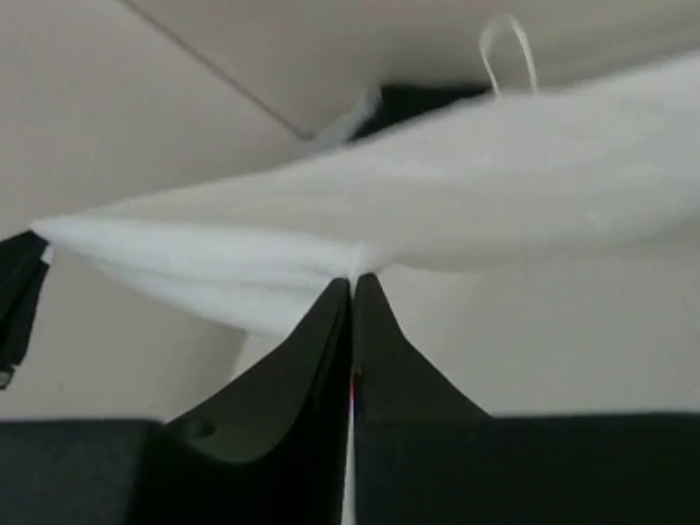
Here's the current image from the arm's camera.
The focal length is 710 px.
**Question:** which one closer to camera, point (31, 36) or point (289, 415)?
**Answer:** point (289, 415)

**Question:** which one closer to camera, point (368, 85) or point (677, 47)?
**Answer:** point (677, 47)

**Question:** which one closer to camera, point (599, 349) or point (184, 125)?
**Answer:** point (599, 349)

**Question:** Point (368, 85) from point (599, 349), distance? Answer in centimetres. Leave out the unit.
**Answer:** 45.8

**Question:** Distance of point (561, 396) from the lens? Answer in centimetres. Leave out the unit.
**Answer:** 55.1

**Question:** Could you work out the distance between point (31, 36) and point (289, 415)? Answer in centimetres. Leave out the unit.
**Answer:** 87.5

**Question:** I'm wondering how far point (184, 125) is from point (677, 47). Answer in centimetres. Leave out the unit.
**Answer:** 62.2

